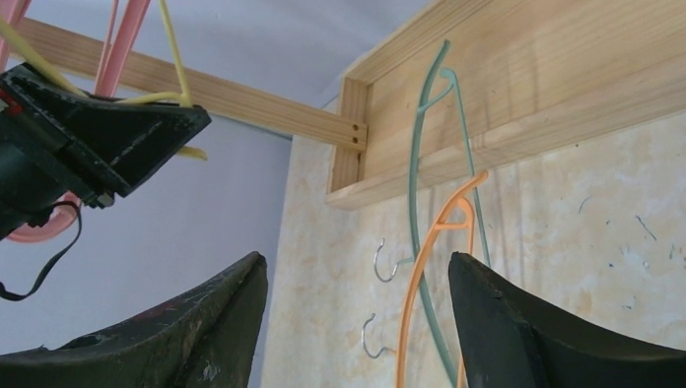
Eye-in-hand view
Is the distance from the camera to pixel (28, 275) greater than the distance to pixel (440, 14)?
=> yes
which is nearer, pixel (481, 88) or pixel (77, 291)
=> pixel (481, 88)
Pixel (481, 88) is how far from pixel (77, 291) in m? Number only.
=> 0.752
